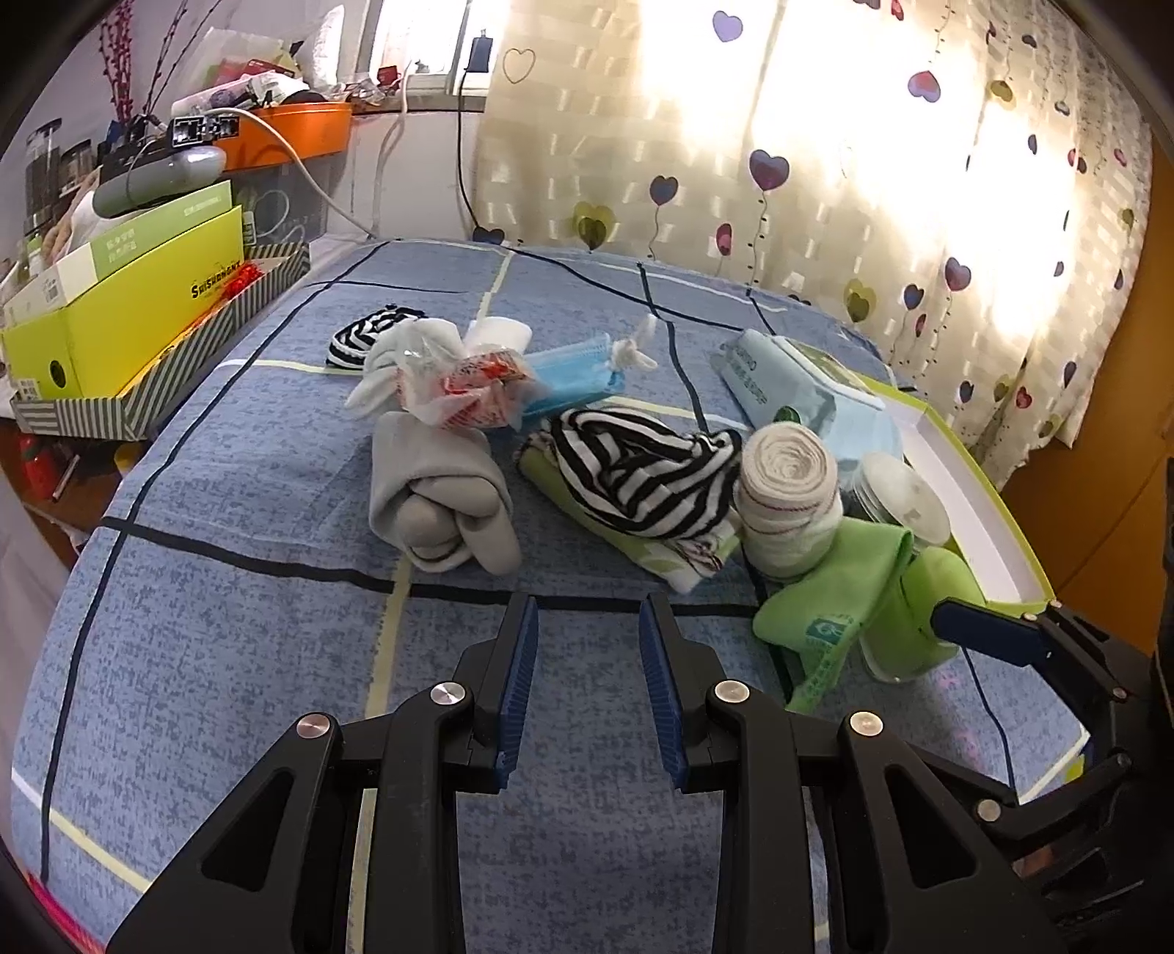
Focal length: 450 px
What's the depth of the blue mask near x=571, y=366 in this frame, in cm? 21.4
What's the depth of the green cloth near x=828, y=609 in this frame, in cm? 15.7
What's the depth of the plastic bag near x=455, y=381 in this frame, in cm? 18.4
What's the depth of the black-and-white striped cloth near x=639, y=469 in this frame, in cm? 17.8
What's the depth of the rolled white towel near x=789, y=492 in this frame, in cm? 16.6
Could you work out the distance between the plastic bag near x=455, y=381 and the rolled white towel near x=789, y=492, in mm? 146
